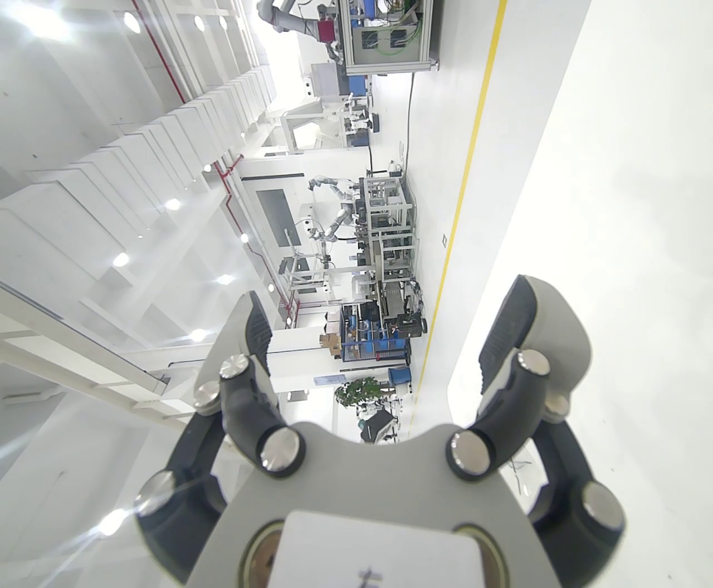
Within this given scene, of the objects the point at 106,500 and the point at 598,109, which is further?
the point at 106,500

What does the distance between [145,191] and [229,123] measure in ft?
6.28

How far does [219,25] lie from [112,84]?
2.52 metres

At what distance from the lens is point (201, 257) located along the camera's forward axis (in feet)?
15.20

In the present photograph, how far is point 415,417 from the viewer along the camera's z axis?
5.59 m

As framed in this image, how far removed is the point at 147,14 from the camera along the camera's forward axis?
334.3cm

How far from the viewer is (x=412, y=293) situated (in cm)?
475.2

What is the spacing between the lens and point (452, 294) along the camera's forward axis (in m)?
2.73

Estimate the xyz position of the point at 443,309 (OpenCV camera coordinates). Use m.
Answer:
(0.822, 0.444, 3.145)

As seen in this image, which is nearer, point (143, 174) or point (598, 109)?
point (598, 109)

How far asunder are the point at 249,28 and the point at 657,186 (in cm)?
709.3

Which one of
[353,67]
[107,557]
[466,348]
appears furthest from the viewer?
[107,557]

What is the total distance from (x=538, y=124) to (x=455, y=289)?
5.478 feet

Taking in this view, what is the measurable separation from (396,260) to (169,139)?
3679mm

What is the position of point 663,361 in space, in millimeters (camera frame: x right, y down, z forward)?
(218, 66, 190)

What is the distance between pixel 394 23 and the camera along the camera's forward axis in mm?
2316

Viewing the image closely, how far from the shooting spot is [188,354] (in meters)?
5.13

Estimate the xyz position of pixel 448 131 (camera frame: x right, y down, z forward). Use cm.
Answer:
(66.0, -134.4, 231.3)

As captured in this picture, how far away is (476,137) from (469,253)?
2.958ft

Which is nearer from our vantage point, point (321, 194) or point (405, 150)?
point (405, 150)

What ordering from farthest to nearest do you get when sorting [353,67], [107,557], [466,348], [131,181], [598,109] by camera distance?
1. [107,557]
2. [131,181]
3. [353,67]
4. [466,348]
5. [598,109]

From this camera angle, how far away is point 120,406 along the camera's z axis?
14.790 feet

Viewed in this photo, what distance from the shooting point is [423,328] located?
4.24m
